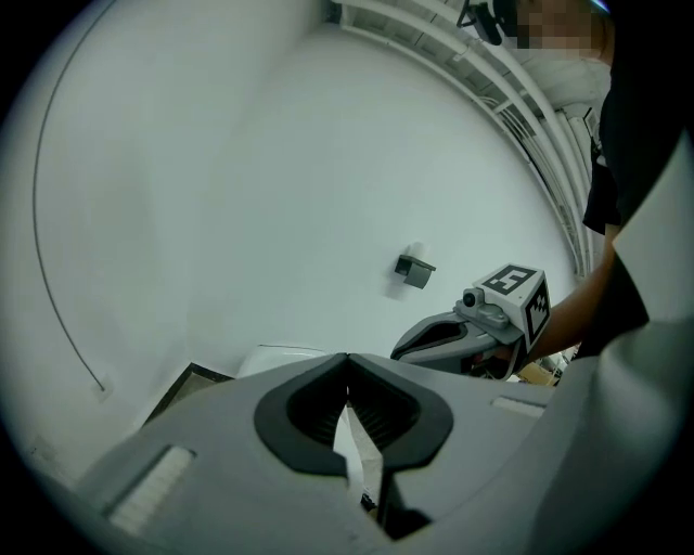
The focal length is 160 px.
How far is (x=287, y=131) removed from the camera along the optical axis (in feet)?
2.120

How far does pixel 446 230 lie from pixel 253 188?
1.118 meters

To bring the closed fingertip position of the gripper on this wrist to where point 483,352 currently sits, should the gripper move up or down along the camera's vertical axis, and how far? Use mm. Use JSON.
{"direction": "down", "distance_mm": 26}

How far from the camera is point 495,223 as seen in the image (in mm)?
998

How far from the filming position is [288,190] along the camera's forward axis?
71.5cm

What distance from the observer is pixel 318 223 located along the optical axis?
0.776 metres

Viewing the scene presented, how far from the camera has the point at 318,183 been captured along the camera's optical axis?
28.91 inches

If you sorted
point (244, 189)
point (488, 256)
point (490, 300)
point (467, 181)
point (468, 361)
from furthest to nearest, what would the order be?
1. point (488, 256)
2. point (467, 181)
3. point (244, 189)
4. point (490, 300)
5. point (468, 361)

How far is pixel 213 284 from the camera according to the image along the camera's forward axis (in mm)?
720

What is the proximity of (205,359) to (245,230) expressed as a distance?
0.848 meters

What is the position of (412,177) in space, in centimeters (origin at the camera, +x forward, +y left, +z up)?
(81.2, -37.8, 56.0)

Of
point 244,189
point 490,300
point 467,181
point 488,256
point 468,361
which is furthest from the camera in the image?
point 488,256

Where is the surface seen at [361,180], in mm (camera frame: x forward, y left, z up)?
(769, -80, 489)

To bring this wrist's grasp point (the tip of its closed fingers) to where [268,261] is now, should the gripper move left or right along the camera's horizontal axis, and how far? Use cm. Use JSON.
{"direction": "left", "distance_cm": 39.3}

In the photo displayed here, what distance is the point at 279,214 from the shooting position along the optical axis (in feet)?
2.394

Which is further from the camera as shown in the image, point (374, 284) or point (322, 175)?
point (374, 284)

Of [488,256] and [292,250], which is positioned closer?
[292,250]

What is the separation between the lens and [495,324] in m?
0.139

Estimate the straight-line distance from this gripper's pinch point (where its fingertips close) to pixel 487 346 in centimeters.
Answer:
13.7

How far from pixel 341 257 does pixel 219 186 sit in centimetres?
72.3

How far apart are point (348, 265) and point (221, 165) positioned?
0.843m

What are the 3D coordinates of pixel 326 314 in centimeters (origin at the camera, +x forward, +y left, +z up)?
(87.2, 10.5, -21.7)

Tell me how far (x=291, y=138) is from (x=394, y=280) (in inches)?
37.12

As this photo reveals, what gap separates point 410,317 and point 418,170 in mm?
891

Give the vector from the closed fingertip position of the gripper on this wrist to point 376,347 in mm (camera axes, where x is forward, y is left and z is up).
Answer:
(865, -186, -405)

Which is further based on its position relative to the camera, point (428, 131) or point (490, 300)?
point (428, 131)

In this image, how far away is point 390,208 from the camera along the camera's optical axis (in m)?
0.828
